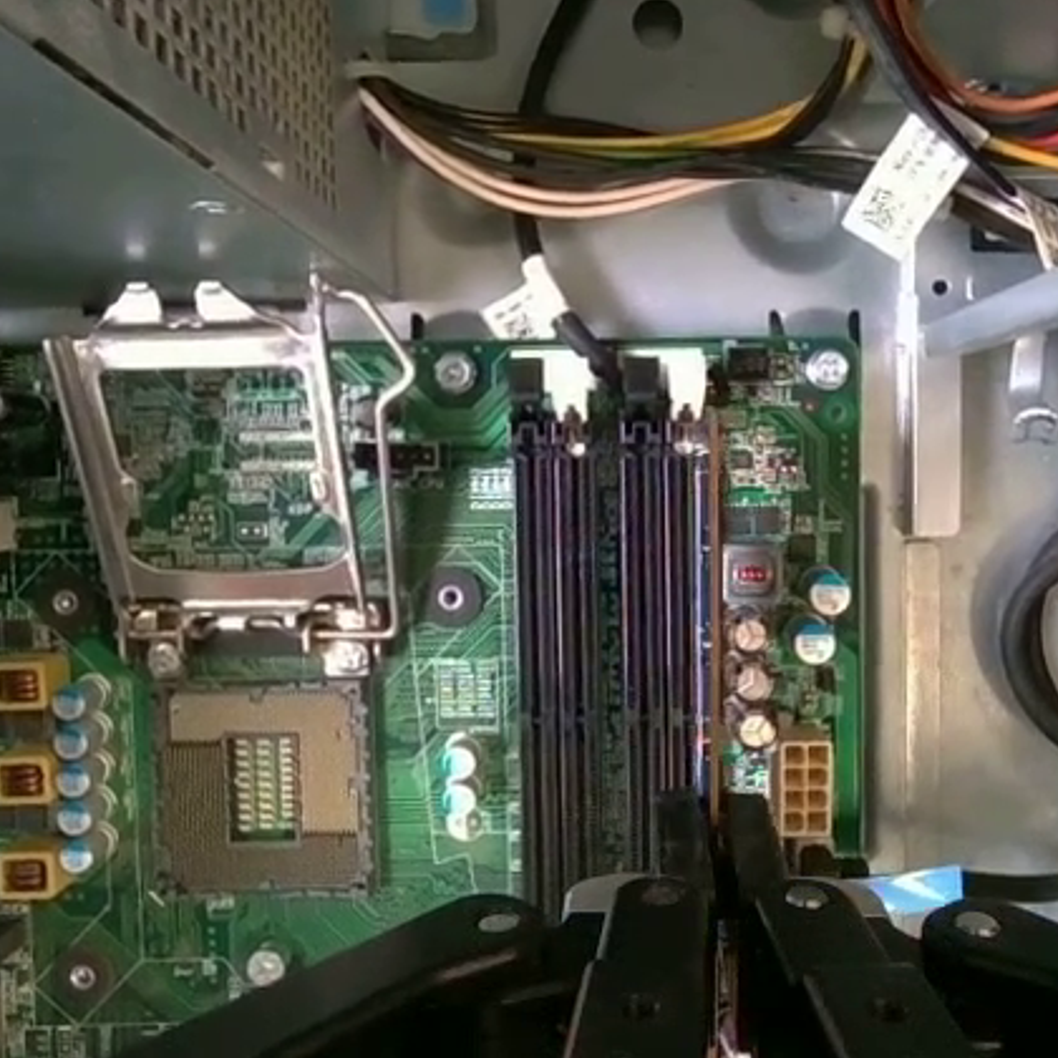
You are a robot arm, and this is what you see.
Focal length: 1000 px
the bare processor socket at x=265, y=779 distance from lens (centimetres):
19.3
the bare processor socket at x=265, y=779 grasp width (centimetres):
4.0
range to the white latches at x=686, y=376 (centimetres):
17.6
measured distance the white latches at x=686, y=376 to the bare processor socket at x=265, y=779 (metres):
0.113
